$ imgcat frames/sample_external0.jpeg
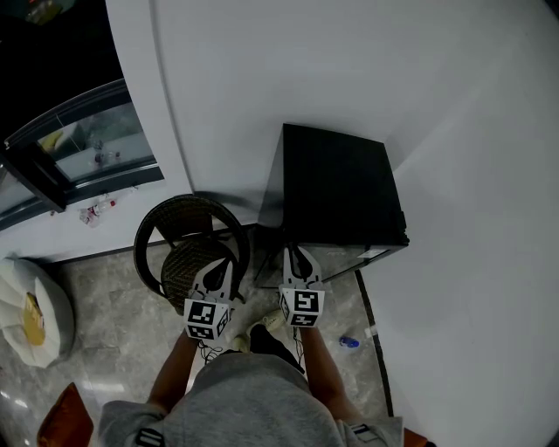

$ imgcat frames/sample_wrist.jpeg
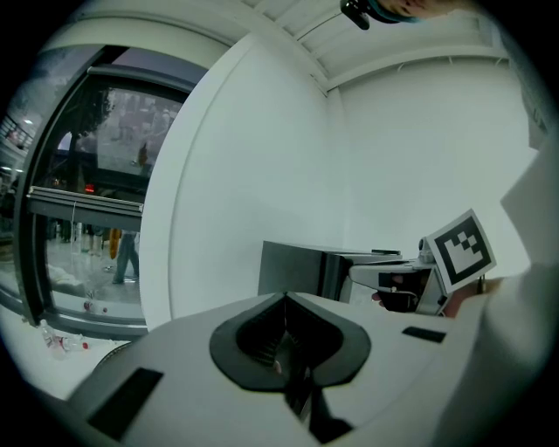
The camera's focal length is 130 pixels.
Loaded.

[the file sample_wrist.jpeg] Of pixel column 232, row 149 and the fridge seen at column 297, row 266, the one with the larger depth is pixel column 232, row 149.
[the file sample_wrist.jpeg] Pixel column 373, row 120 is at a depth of 30.7 inches.
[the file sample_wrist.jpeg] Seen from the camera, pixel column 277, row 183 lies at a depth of 25.2 inches.
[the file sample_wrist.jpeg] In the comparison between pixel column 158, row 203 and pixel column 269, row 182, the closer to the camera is pixel column 158, row 203.
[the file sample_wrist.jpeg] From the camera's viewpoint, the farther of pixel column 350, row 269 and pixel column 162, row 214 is pixel column 162, row 214.
